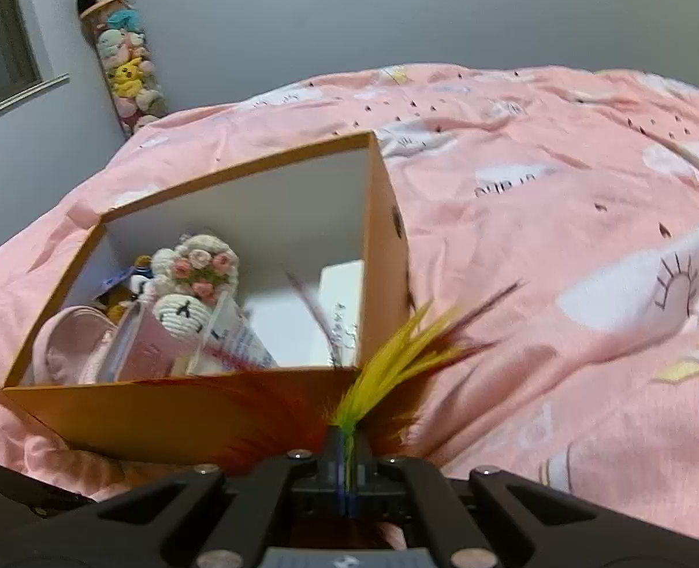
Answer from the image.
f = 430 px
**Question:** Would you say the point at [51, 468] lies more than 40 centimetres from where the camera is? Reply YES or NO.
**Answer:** NO.

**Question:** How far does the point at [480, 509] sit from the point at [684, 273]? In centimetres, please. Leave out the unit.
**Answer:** 20.3

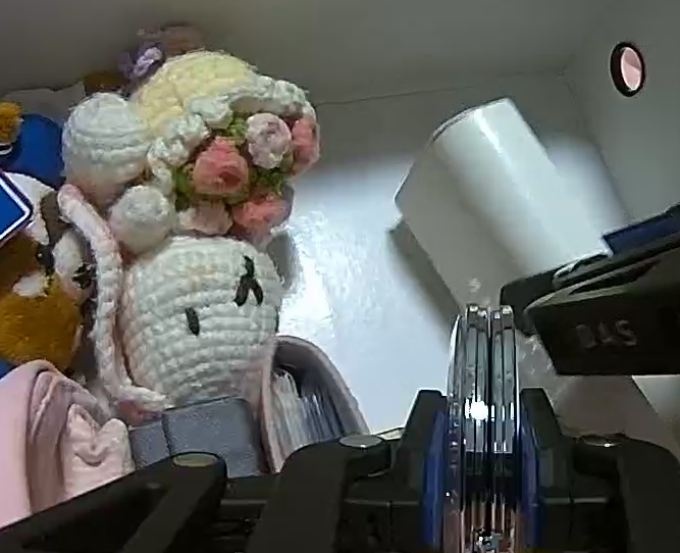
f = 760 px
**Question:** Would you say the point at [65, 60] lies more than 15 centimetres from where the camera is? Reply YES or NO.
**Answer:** YES.

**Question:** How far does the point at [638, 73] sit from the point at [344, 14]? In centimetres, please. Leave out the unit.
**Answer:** 12.0

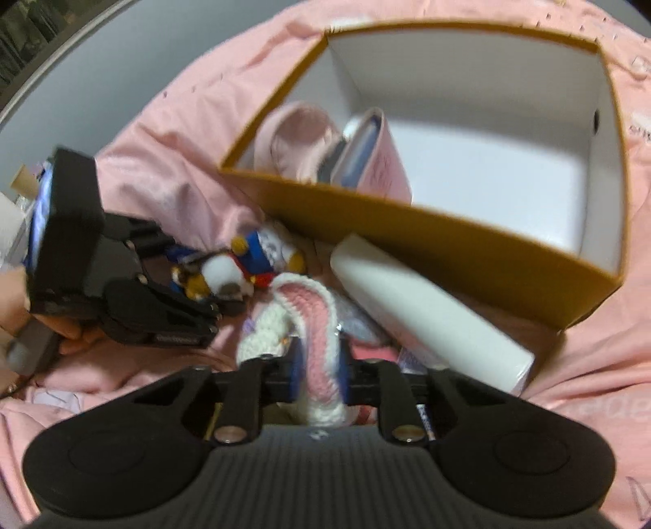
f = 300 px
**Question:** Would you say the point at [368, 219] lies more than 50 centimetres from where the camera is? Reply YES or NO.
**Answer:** NO.

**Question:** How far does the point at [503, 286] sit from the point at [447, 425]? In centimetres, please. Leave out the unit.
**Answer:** 14.4

